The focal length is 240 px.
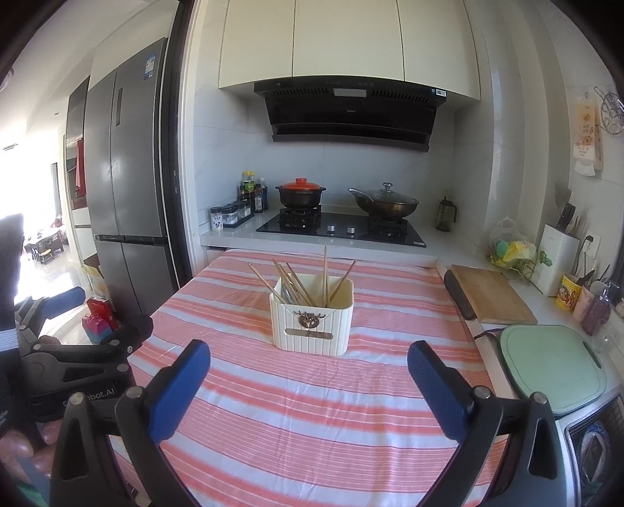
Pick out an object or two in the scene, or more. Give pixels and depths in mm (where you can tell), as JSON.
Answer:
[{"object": "green board", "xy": [554, 367]}, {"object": "cream ribbed utensil holder", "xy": [312, 328], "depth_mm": 455}, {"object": "pink-and-white striped tablecloth", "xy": [312, 410], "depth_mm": 364}, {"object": "wooden cutting board", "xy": [491, 296], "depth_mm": 536}]

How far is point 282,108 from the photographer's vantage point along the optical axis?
105.1 cm

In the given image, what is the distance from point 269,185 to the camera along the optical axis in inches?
56.56

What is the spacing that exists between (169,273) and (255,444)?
3.397 feet

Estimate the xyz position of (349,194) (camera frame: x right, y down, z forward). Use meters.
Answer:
(0.246, -0.449, 1.368)

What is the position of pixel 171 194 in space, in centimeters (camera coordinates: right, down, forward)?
(-58.5, -32.1, 87.2)

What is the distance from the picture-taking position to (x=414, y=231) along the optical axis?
44.40 inches

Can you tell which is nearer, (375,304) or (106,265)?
(375,304)

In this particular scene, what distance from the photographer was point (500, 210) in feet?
2.507

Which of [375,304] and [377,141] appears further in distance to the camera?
[377,141]

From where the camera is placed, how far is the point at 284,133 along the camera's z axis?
1.197 m

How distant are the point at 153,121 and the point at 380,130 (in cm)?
112.5

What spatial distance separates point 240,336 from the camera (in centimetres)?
52.7

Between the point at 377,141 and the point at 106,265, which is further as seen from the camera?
the point at 106,265

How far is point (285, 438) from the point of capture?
31.1 centimetres

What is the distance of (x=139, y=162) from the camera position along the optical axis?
0.852 meters

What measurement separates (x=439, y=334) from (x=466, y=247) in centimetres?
67.3

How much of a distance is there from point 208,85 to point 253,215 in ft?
2.530
